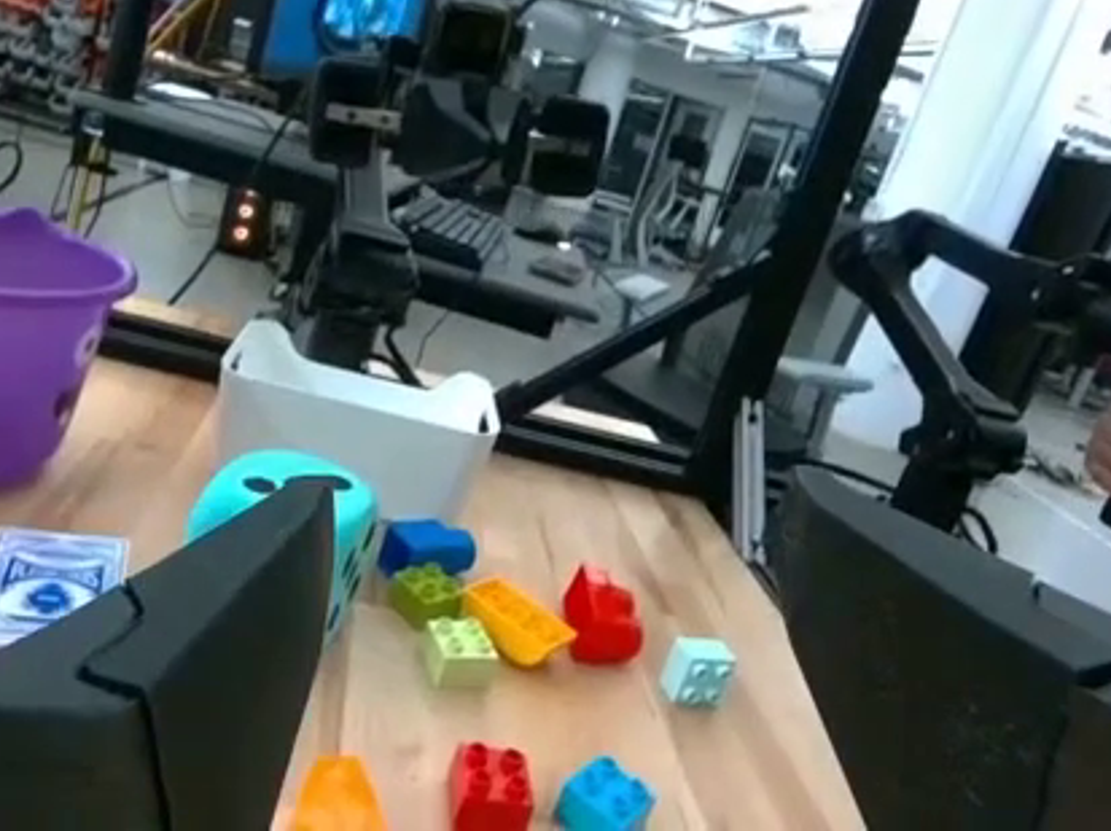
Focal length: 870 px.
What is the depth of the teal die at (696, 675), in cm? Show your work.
Physical size ≈ 4.2 cm
Edge pixels: (686, 706), (709, 637)
Size in the image = √((709 − 686)² + (706 − 637)²) = 73 px
Depth = focal length × physical size / size in the image = 870 × 4.2 / 73 = 50.1 cm
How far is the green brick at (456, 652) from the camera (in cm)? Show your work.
Physical size ≈ 3.9 cm
Edge pixels: (423, 652), (496, 652)
Size in the image = 496 − 423 = 73 px
Depth = focal length × physical size / size in the image = 870 × 3.9 / 73 = 46.5 cm
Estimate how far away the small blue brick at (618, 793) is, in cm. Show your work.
Physical size ≈ 4.1 cm
Edge pixels: (560, 793), (652, 793)
Size in the image = 652 − 560 = 92 px
Depth = focal length × physical size / size in the image = 870 × 4.1 / 92 = 38.8 cm
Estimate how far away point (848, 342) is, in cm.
221.6
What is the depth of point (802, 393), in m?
2.075
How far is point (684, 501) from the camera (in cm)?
82.3
